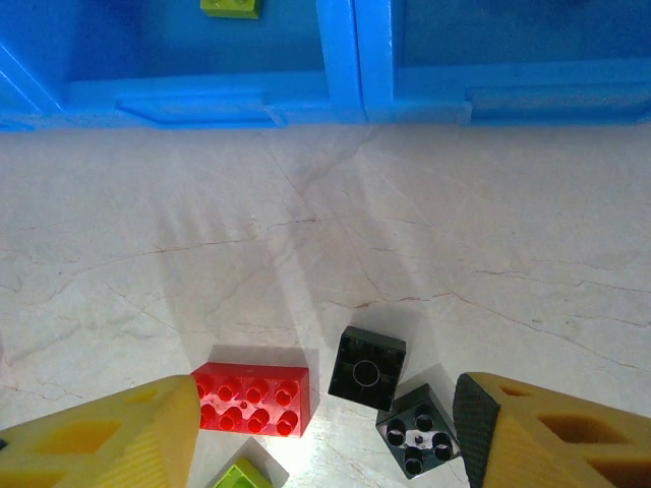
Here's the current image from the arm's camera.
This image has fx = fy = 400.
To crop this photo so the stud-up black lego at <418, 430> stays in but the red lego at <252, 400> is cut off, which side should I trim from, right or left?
Left.
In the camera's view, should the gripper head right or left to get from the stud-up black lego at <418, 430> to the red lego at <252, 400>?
Left.
